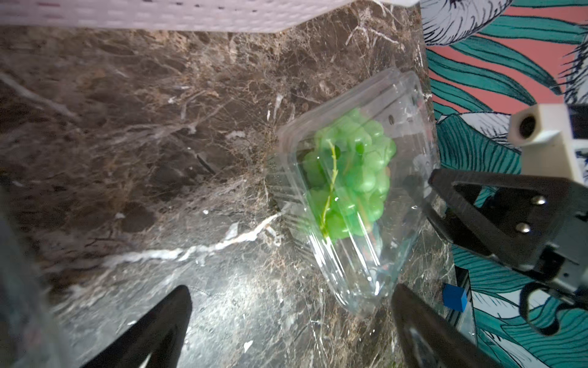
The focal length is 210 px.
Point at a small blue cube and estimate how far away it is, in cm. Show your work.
Location: (454, 293)
Edges: (451, 308), (457, 286)
Apparent size = √((457 − 451)² + (308 − 286)²) = 23 px
Actual size ≈ 4.1 cm
Depth = focal length × actual size / apparent size = 210 × 4.1 / 23 = 37.4 cm
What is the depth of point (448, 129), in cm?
47.1
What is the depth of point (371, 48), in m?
0.280
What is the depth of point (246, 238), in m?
0.161
